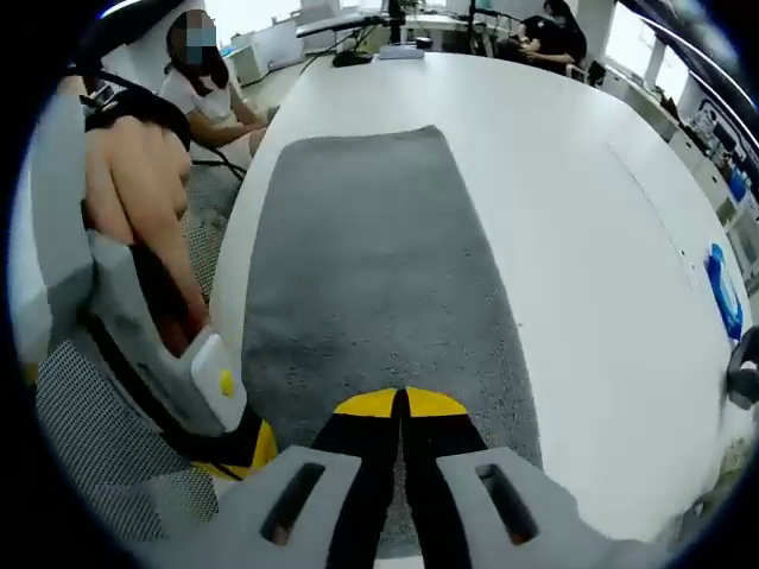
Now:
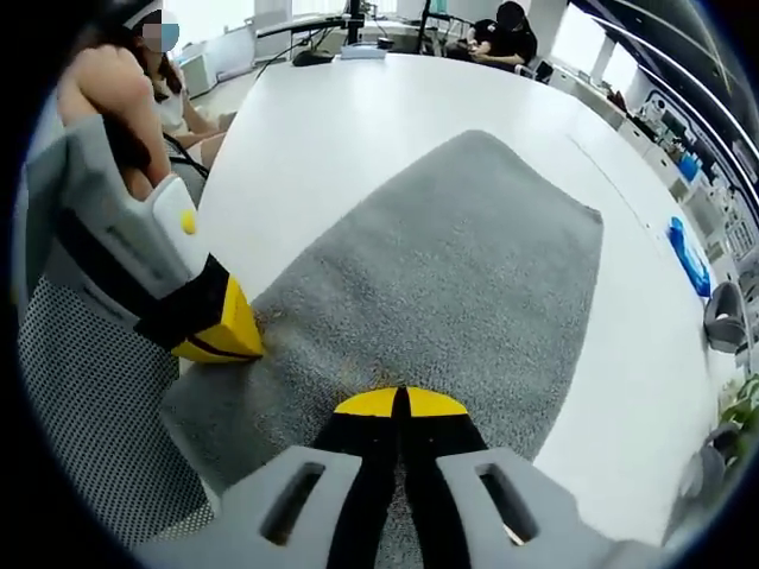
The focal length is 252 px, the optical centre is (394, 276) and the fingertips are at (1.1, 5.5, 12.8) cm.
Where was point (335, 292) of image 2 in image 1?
[341, 302]
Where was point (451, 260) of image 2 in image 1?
[457, 275]
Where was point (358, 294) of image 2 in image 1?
[363, 304]
